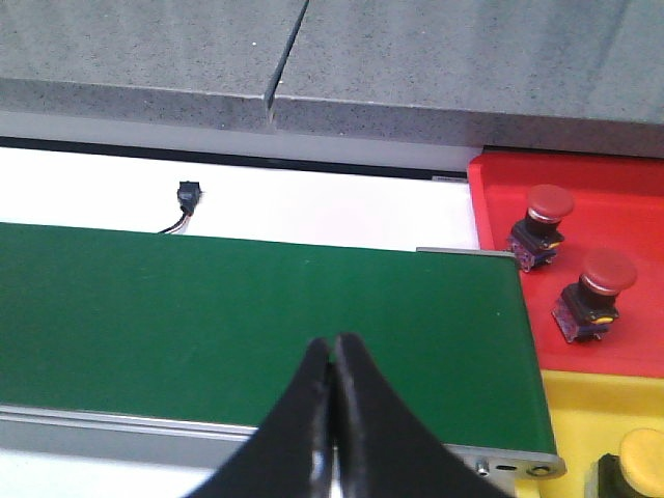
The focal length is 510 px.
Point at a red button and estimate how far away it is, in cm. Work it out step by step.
Pixel: (550, 201)
Edge pixels: (528, 201), (573, 201)
Span in pixels = 573 - 528 = 45 px
True span ≈ 3.6 cm
Depth = focal length · true span / span in pixels = 510 · 3.6 / 45 = 40.8 cm
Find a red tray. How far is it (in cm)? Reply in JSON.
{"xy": [618, 192], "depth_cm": 53.9}
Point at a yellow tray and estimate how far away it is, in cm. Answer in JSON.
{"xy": [596, 409], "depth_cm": 37.6}
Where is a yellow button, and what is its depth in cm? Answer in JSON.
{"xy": [641, 446], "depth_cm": 28.7}
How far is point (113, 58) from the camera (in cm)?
55.0
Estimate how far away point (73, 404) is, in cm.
30.9
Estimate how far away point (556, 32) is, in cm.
60.3
